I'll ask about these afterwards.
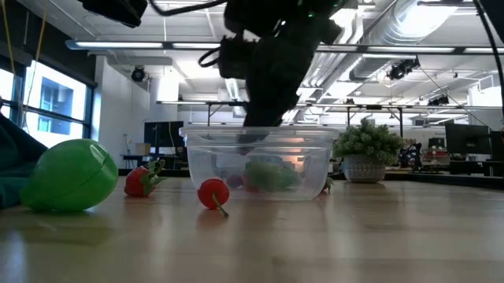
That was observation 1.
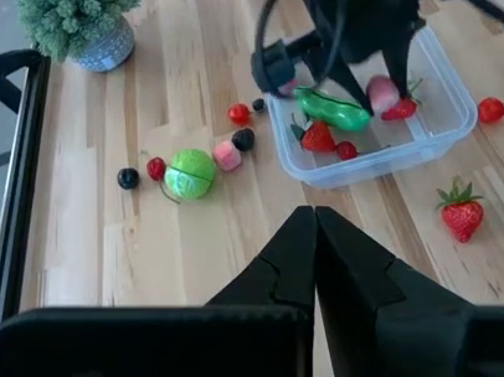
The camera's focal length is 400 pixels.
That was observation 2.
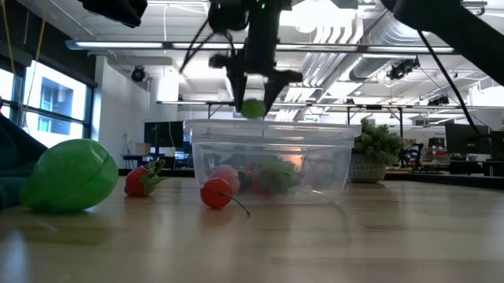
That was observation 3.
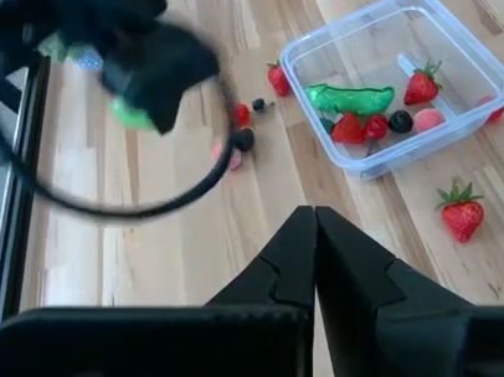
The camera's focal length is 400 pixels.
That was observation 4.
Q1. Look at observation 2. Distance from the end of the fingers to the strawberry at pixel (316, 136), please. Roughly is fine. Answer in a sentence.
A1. I estimate 12 inches.

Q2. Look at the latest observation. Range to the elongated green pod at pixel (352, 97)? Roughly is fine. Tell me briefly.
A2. About 16 inches from the camera.

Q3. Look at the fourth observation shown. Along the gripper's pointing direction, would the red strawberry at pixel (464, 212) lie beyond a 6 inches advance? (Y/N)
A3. Y.

